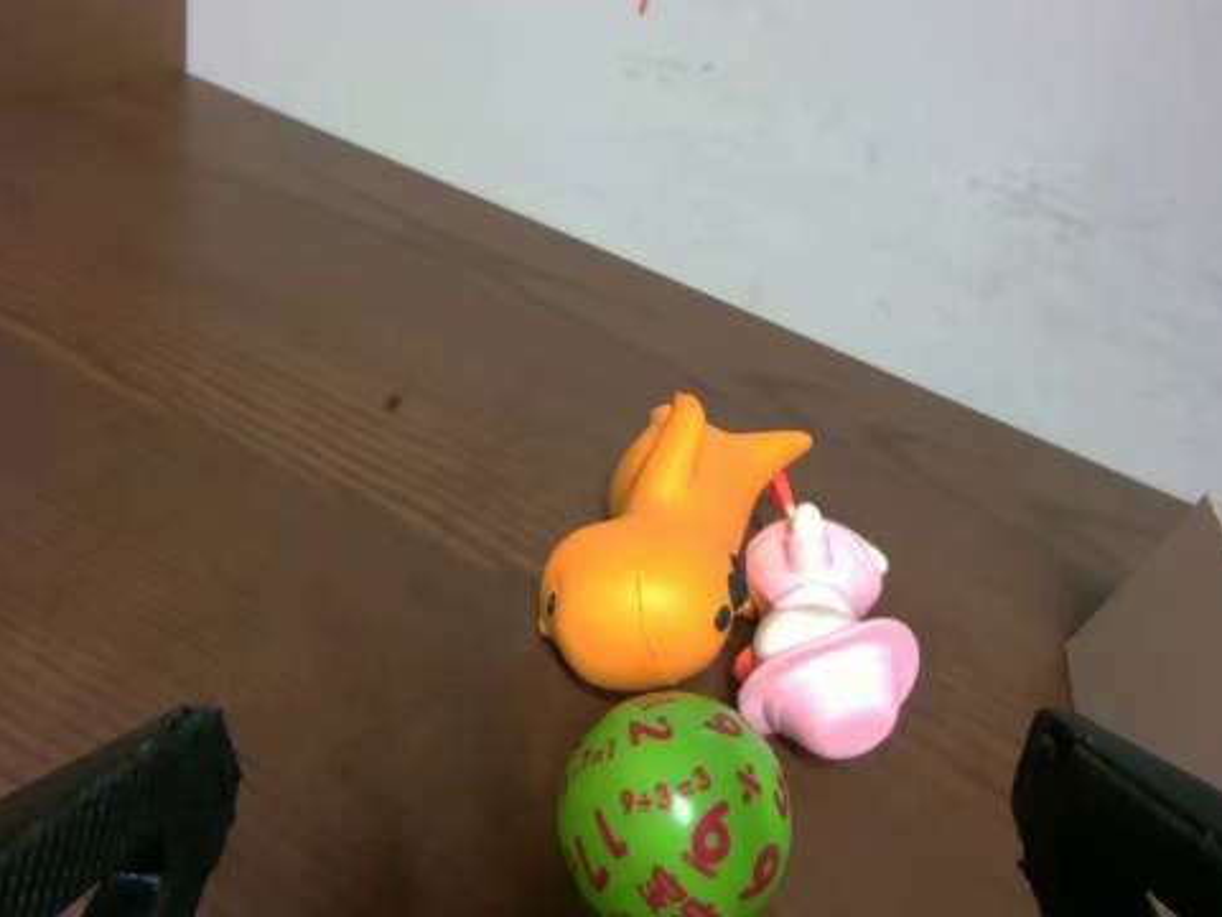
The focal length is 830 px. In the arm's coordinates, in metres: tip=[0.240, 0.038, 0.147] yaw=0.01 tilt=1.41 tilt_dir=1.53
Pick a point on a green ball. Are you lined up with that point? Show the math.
Green ball: pixel (675, 826)
Where the gripper would land if lowered straight down: below the picture
Offset right in the picture ≈ 0.051 m
Offset up in the picture ≈ 0.058 m
Picture right, in the arm's axes = (cos(yaw), sin(yaw)) = (cos(0.01), sin(0.01)) = (1.000, 0.010)
Picture up, in the arm's axes = (-sin(yaw), cos(yaw)) = (-0.010, 1.000)
Move = offset right × picture right + offset up × picture up = 0.051 × (1.000, 0.010) + 0.058 × (-0.010, 1.000) = (0.050, 0.059) m
Goal = tip + move = (0.240, 0.038) + (0.050, 0.059) = (0.290, 0.097) m
Length of the move = √(0.050² + 0.059²) = 0.077 m
Lined up (within 0.02 m)? 0.077 ≥ 0.02, so no
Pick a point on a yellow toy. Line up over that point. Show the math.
Yellow toy: pixel (637, 610)
Where the gripper would land if lowered straight down: below the picture
Offset right in the picture ≈ 0.043 m
Offset up in the picture ≈ 0.136 m
Picture right, in the arm's axes = (cos(yaw), sin(yaw)) = (cos(0.01), sin(0.01)) = (1.000, 0.010)
Picture up, in the arm's axes = (-sin(yaw), cos(yaw)) = (-0.010, 1.000)
Move = offset right × picture right + offset up × picture up = 0.043 × (1.000, 0.010) + 0.136 × (-0.010, 1.000) = (0.042, 0.136) m
Goal = tip + move = (0.240, 0.038) + (0.042, 0.136) = (0.282, 0.174) m
Length of the move = √(0.042² + 0.136²) = 0.142 m
Already lined up (within 0.02 m)? 0.142 ≥ 0.02, so no
